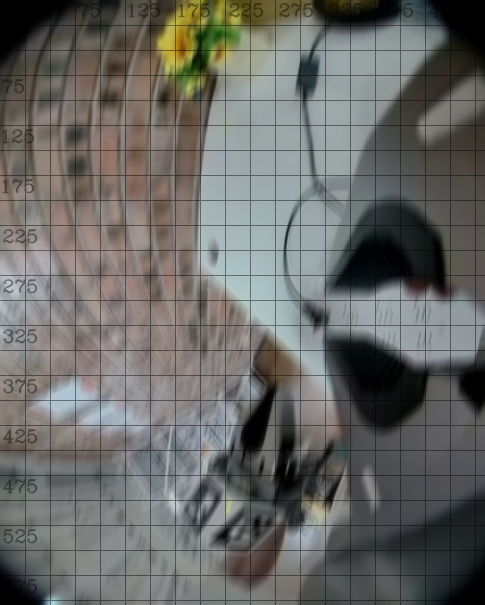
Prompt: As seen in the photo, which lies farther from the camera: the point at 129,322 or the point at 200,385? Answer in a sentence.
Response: Of the point at 129,322 and the point at 200,385, the camera is farther from the point at 200,385.

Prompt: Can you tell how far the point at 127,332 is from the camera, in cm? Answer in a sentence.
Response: The camera sees the point at 127,332 at a depth of 48.7 cm.

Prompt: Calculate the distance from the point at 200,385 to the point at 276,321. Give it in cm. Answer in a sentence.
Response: The real-world distance between the point at 200,385 and the point at 276,321 is approximately 125.7 cm.

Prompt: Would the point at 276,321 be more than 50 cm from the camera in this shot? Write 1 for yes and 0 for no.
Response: 0

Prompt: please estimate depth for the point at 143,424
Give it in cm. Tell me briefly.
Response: The depth of the point at 143,424 is 100.9 cm.

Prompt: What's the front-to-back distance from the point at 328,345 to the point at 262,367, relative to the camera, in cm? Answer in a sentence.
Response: The depth offset of the point at 262,367 relative to the point at 328,345 is 179.6 cm.

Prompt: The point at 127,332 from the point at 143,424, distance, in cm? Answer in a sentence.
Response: The distance from the point at 127,332 to the point at 143,424 is 117.7 cm.

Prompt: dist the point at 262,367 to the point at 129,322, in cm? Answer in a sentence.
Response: Between the point at 262,367 and the point at 129,322, the distance is 174.0 cm.

